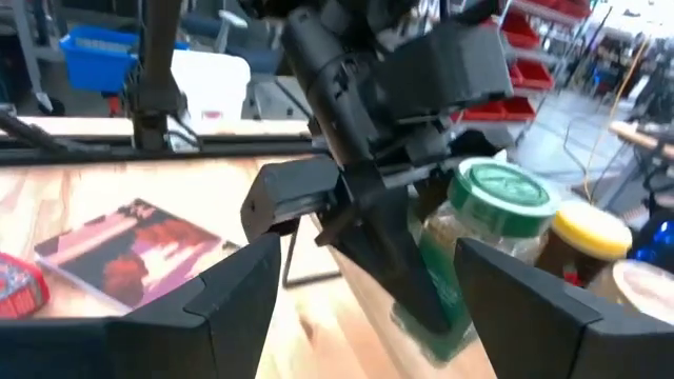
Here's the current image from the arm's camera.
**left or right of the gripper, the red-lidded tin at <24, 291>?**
left

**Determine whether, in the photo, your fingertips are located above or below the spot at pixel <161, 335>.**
above

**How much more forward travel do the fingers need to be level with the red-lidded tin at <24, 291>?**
18.0cm

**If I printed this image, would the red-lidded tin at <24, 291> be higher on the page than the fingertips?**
no

